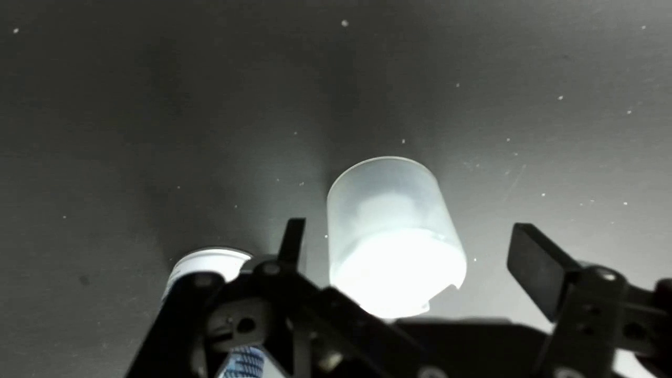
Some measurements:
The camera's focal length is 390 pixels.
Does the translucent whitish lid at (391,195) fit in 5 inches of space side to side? yep
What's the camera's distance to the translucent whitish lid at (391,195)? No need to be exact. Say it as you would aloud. seven inches
